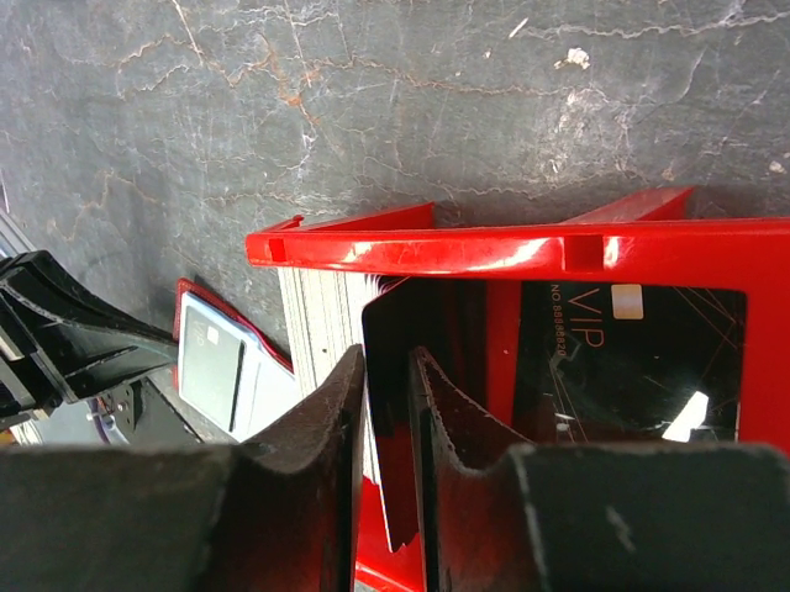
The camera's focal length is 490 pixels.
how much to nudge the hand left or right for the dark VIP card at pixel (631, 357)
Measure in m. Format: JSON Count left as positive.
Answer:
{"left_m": -0.077}
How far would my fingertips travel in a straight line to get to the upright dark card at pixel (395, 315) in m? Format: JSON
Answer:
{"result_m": 0.016}
